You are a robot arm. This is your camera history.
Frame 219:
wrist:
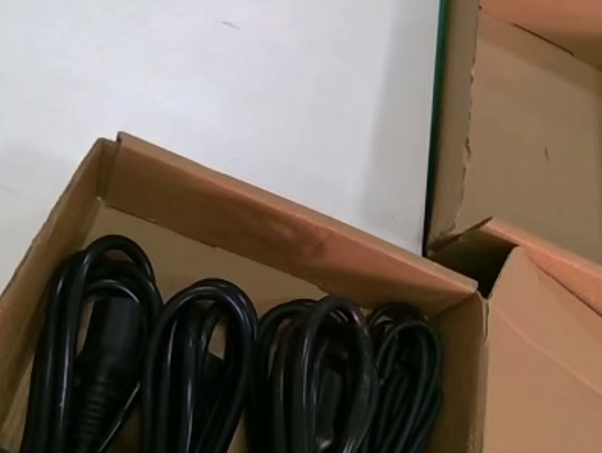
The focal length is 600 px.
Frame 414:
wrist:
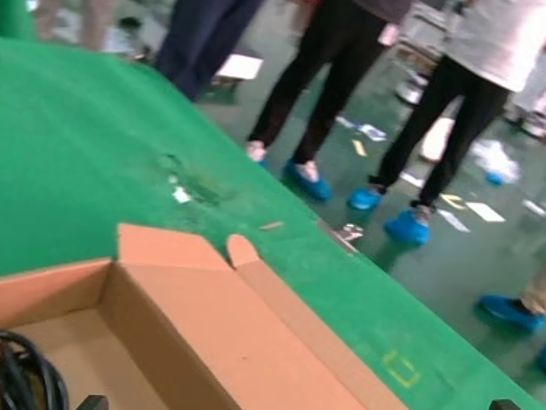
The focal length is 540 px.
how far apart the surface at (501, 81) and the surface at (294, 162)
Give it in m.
Around 1.012 metres.
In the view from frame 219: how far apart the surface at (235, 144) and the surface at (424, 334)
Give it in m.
0.144 metres or so.
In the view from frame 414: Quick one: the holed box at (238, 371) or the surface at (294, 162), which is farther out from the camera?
The surface at (294, 162) is the more distant one.
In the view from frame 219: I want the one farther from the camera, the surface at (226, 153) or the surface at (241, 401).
The surface at (226, 153) is deeper.
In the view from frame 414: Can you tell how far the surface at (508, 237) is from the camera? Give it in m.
It's 3.309 metres away.
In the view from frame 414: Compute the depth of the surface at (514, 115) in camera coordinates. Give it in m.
Depth: 6.171 metres.
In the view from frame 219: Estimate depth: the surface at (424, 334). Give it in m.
0.284 metres or so.
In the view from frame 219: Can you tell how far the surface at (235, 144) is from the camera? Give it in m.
Estimated at 0.333 metres.
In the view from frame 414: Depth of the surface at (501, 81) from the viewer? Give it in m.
Its depth is about 2.254 metres.
